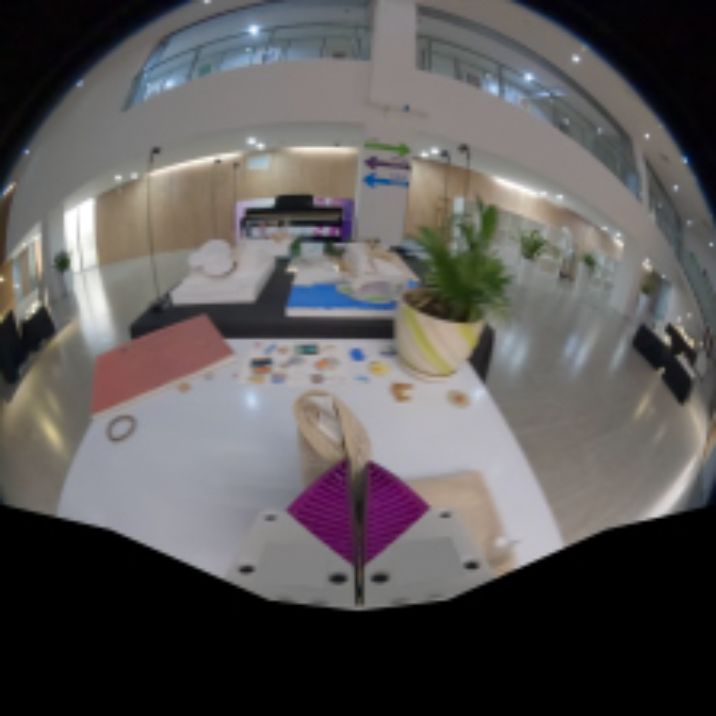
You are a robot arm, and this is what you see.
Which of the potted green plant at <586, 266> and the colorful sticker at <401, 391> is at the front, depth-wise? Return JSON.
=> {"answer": "colorful sticker"}
